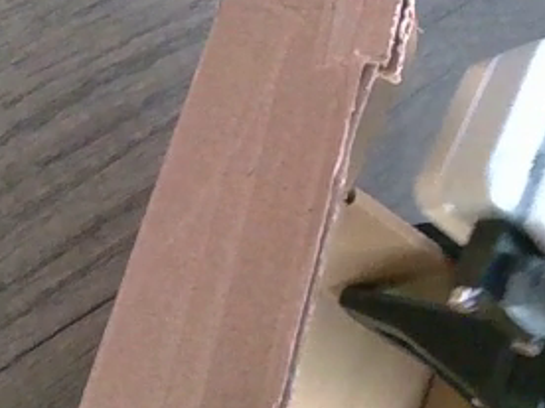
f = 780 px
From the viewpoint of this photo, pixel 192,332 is 11.7 centimeters away.
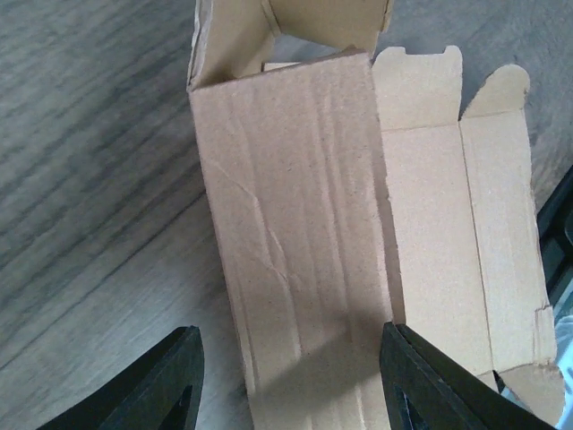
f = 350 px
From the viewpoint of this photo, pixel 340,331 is 9.8 centimeters away.
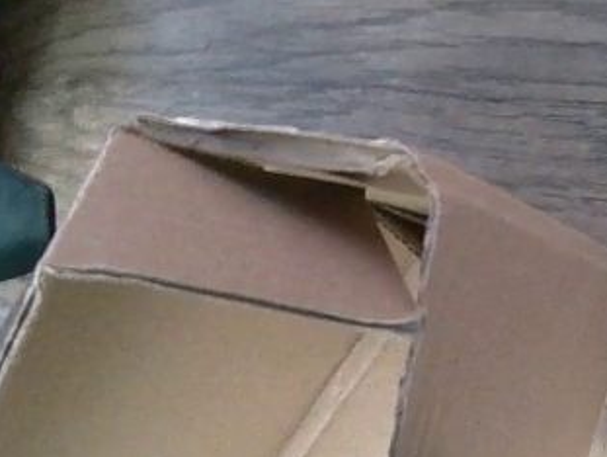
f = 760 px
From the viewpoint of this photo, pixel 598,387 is 14.8 centimeters away.
